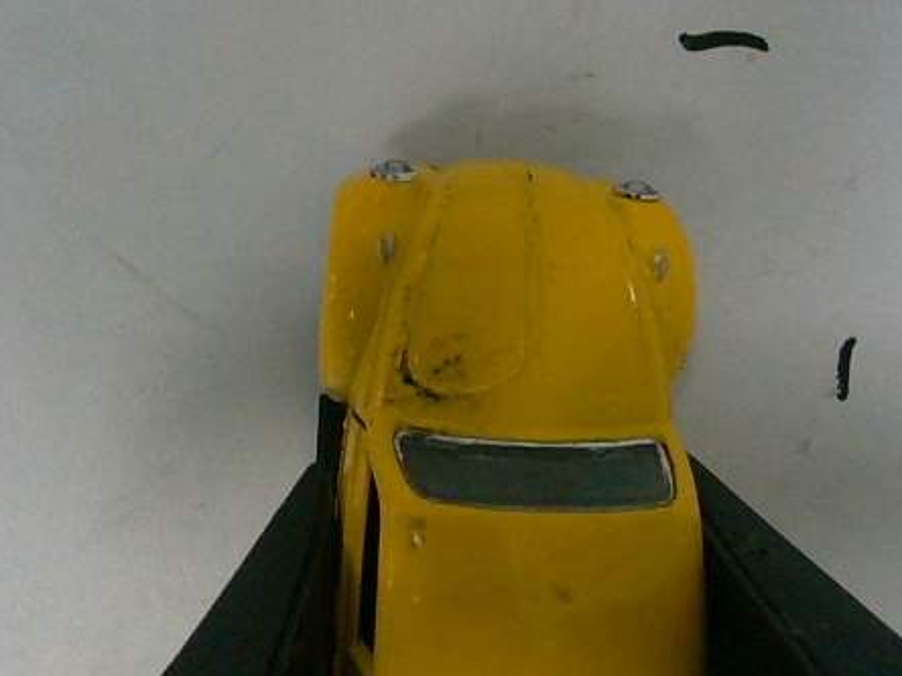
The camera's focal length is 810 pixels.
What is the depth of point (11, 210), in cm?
10.8
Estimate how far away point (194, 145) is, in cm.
11.0
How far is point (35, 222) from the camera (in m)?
0.108
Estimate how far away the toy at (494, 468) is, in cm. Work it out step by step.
Actual size ~ 3.6 cm
Opposite edges: (341, 470), (688, 466)
Apparent size = sqrt((688 - 341)**2 + (470 - 466)**2) = 347 px
Depth = focal length * actual size / apparent size = 810 * 3.6 / 347 = 8.4 cm
